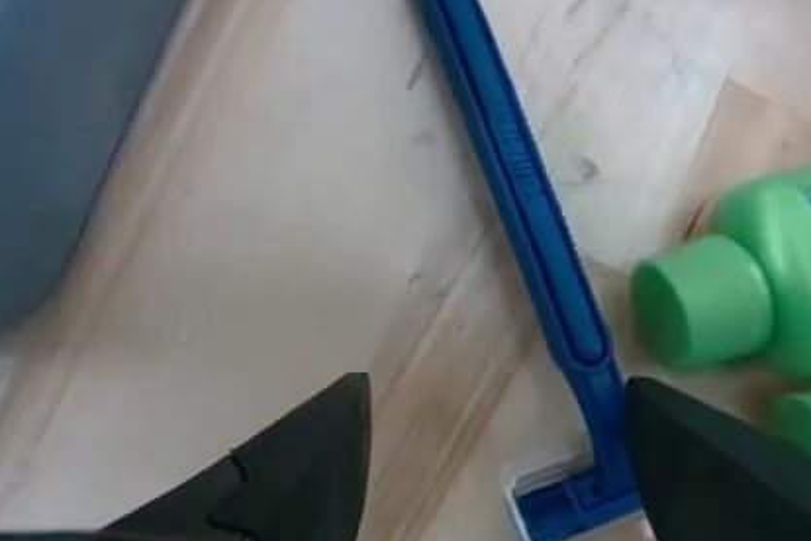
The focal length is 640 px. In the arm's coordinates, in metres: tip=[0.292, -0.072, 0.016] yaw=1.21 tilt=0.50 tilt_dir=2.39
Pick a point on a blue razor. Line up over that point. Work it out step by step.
Blue razor: pixel (565, 502)
Going straight down, the gripper lands at: (484, 399)
Offset right in the image ~ 0.013 m
Offset up in the image ~ -0.018 m
Image right, in the arm's axes = (cos(yaw), sin(yaw)) = (cos(1.21), sin(1.21)) = (0.353, 0.936)
Image up, in the arm's axes = (-sin(yaw), cos(yaw)) = (-0.936, 0.353)
Move = offset right * image right + offset up * image up = 0.013 * (0.353, 0.936) + (-0.018) * (-0.936, 0.353) = (0.021, 0.006) m
New position = tip + move = (0.292, -0.072) + (0.021, 0.006) = (0.313, -0.066) m
Length of the move = sqrt(0.021**2 + 0.006**2) = 0.022 m
Lined up before moving (within 0.02 m)? 0.022 >= 0.02, so no
